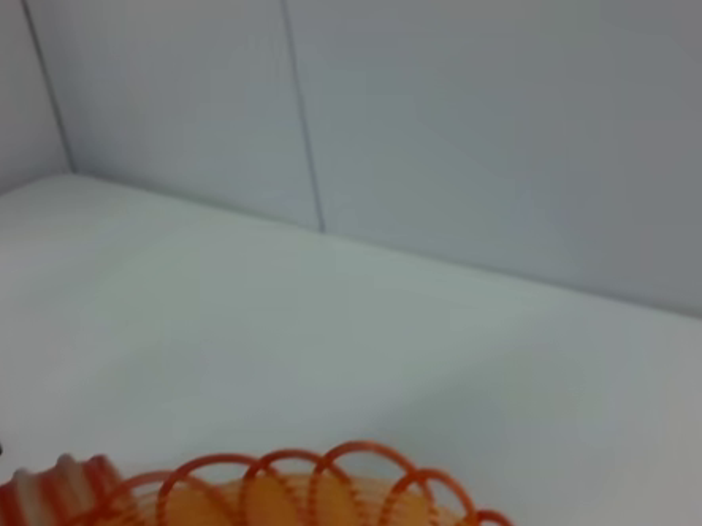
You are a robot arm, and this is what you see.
Seen from the camera, the spot at pixel x=680, y=247 lies at a depth of 502 mm.
Relative to the camera, the spot at pixel x=602, y=445 sits at a depth of 421 mm.
The camera sees the spot at pixel x=660, y=102 at a depth of 476 mm.
Between the spot at pixel x=330, y=16 and the spot at pixel x=34, y=103, the nearer to the camera turns out to be the spot at pixel x=330, y=16.
By my estimate, the spot at pixel x=401, y=278 is 614 mm from the camera.
Going straight from the spot at pixel x=602, y=445 to the spot at pixel x=401, y=278 covers 219 mm.
From the lens, the spot at pixel x=320, y=360 is about 534 mm away.
As the crow flies, the spot at pixel x=34, y=103 to the spot at pixel x=680, y=247 is 680 mm.
